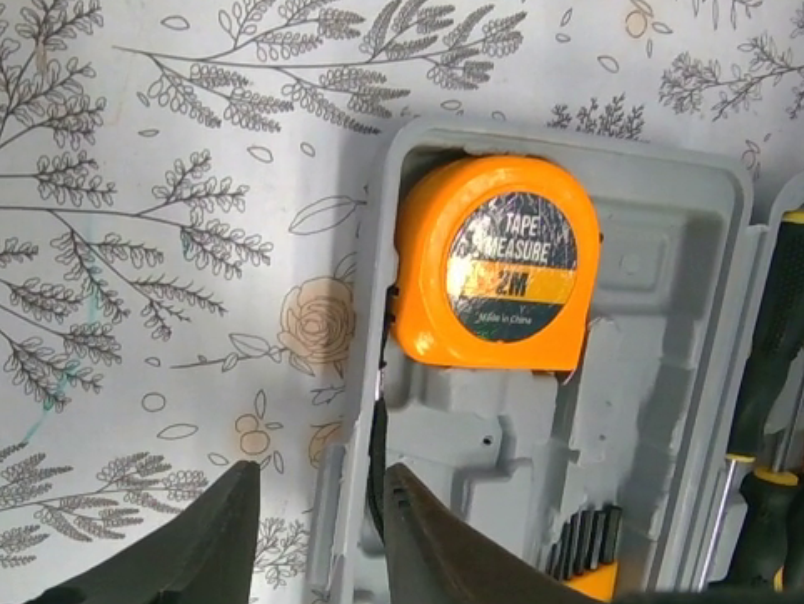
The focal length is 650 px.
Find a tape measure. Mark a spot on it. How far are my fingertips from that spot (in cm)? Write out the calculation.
Where the fingertips would meet: at (317, 475), depth: about 14.9 cm
Tape measure: at (499, 234), depth: about 17.0 cm
Ahead = object depth - fingertip depth = 17.0 - 14.9 = 2.1 cm
Right of the fingertips: about 4.7 cm
Down from the fingertips: about -6.1 cm
Straight-line distance = sqrt(ahead^2 + right^2 + down^2) = sqrt(2.1^2 + 4.7^2 + (-6.1)^2) = 8.0 cm
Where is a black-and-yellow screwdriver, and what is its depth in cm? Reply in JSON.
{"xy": [799, 286], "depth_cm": 20.6}
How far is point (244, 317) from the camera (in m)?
0.185
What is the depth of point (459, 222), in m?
0.166
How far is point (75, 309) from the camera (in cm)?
17.2
